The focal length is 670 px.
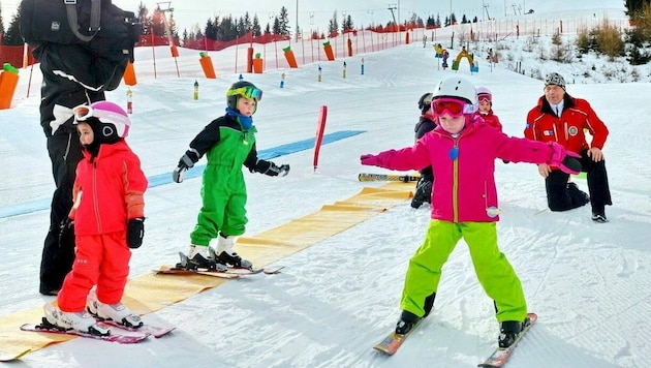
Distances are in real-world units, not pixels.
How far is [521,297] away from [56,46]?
3266mm

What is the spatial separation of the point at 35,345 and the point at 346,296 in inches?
75.2

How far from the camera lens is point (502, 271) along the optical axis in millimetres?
3625

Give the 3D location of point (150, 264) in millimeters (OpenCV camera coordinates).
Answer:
(-1397, 639, 5367)

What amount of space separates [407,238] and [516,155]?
99.5 inches

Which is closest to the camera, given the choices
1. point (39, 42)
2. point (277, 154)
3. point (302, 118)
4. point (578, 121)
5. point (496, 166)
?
point (39, 42)

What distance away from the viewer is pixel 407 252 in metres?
5.54

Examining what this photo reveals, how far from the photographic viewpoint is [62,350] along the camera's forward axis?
349 centimetres

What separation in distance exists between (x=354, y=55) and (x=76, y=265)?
32575mm

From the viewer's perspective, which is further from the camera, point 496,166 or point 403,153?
point 496,166

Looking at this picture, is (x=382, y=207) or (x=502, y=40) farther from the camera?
(x=502, y=40)

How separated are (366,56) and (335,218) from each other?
27.3 metres

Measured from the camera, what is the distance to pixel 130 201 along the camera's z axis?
11.9ft

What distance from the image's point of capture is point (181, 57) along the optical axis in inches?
1414

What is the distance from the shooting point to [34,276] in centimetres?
502

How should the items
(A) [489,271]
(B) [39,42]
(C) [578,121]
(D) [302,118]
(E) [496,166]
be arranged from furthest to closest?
(D) [302,118]
(E) [496,166]
(C) [578,121]
(B) [39,42]
(A) [489,271]

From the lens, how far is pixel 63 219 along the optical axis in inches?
170

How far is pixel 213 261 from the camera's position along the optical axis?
5012 millimetres

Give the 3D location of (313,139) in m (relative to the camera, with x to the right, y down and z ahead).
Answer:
(-0.24, -0.90, 13.52)

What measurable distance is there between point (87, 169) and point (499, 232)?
12.5 feet

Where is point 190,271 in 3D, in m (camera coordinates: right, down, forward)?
(-0.99, 0.64, 4.93)

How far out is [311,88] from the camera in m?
23.8

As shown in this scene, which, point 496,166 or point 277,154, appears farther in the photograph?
point 277,154
